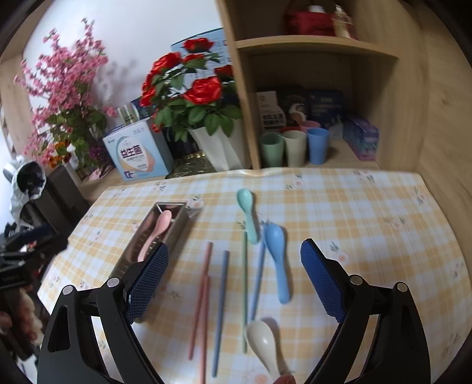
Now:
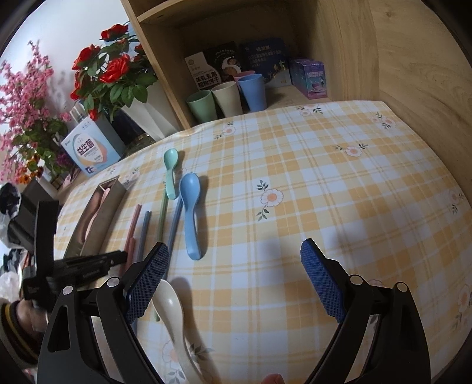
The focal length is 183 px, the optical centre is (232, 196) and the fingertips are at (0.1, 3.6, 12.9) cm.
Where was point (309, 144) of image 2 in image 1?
[366, 214]
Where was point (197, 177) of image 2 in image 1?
[281, 230]
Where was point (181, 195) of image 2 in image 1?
[266, 244]
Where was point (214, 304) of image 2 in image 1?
[299, 338]
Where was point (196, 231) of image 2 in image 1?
[286, 281]
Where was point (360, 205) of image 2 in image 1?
[397, 270]
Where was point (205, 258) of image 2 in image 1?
[291, 303]
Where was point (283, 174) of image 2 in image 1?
[348, 239]
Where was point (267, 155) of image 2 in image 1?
[335, 219]
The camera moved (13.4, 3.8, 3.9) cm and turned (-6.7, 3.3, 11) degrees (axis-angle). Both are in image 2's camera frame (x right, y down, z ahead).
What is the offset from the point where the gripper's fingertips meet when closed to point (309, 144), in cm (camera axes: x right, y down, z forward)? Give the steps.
Same point in image 1: (366, 214)
Lens distortion: too large to triangulate
Estimated depth ≈ 29.0 cm
Right of the camera ≈ 13.4 cm
Down from the camera ≈ -9.0 cm
From the fingertips = (right, down, depth) − fingertips = (13.4, -9.0, 29.0) − (0.1, 3.6, 12.9) = (13.3, -12.6, 16.1) cm
Between the fingers? no
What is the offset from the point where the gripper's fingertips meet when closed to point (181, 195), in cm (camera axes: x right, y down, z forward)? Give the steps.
Same point in image 1: (266, 244)
Lens distortion: small
With the camera's turn undone = (266, 244) rotated by (6.7, -3.3, -11) degrees = (261, 215)
Disparity in x = 261 − 181 = 80 px
Pixels from centre = 261 − 232 = 29 px
Depth = (focal length × move right − pixels from centre × move ahead) ÷ disparity = (183 × 13.4 − 29 × 3.9) ÷ 80 = (2452.2 − 113.1) ÷ 80 = 2339.1 ÷ 80 = 29.2 cm
Right of the camera ≈ -8.5 cm
Down from the camera ≈ 0.0 cm
From the fingertips = (right, down, depth) − fingertips = (-8.5, 0.0, 29.2) − (0.1, 3.6, 12.9) = (-8.6, -3.6, 16.3) cm
Between the fingers? no
